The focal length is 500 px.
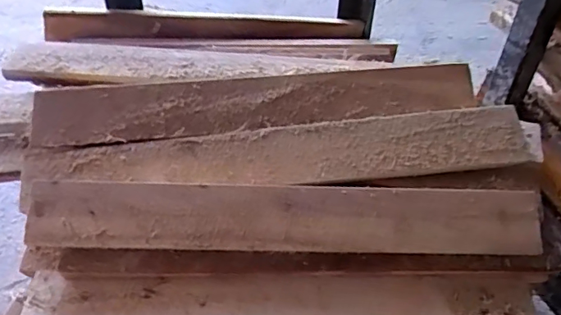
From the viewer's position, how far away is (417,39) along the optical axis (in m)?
1.50

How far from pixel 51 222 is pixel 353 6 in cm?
61.9

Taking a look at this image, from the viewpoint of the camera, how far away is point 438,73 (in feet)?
1.80

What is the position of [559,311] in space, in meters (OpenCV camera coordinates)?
(0.370, 0.204, 0.663)

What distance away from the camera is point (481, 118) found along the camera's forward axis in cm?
52.5

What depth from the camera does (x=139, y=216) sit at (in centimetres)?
47.9

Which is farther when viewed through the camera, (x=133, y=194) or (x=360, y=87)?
(x=360, y=87)

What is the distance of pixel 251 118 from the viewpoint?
533mm

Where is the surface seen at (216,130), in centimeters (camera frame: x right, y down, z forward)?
(-6.8, -2.9, 52.9)

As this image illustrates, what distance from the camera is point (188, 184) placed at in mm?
487

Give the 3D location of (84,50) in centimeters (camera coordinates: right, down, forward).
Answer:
(-23.0, -12.5, 58.7)

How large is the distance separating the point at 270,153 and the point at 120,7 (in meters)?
0.39

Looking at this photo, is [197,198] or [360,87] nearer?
[197,198]

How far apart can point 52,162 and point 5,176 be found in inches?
4.10

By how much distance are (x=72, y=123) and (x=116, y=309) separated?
0.20 metres

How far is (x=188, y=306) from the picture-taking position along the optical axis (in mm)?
477

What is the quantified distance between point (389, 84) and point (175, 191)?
0.26 m

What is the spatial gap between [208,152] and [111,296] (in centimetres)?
16.7

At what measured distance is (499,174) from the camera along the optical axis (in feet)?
1.75

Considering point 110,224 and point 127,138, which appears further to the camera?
point 127,138

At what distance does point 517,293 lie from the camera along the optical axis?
49.6 cm
